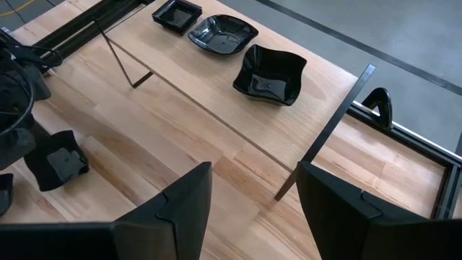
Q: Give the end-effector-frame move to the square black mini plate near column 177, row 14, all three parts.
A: About 0.113 m to the left, 0.102 m up and 0.356 m forward.
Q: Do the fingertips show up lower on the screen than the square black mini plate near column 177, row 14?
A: Yes.
